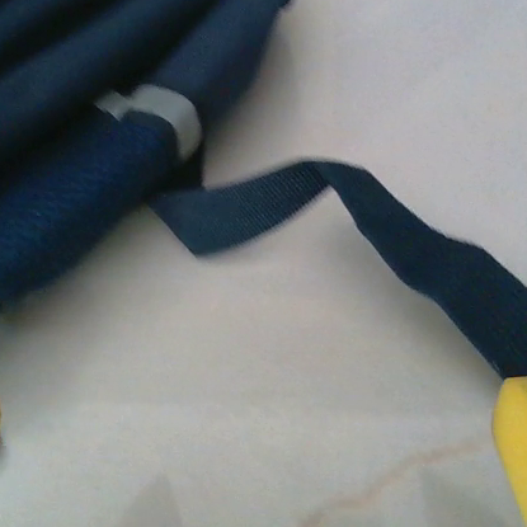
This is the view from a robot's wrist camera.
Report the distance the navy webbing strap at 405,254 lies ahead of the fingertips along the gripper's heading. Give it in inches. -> Around 2.0 in.
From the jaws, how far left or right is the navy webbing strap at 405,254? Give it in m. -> Right by 0.044 m.
